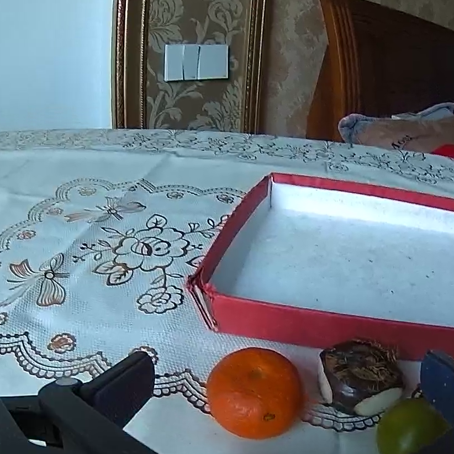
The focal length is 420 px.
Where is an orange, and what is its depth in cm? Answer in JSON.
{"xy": [254, 388], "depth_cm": 17.0}
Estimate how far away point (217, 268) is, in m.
0.259
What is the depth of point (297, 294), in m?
0.279
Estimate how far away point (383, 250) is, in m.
0.342
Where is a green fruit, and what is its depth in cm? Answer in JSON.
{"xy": [410, 425], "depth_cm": 15.8}
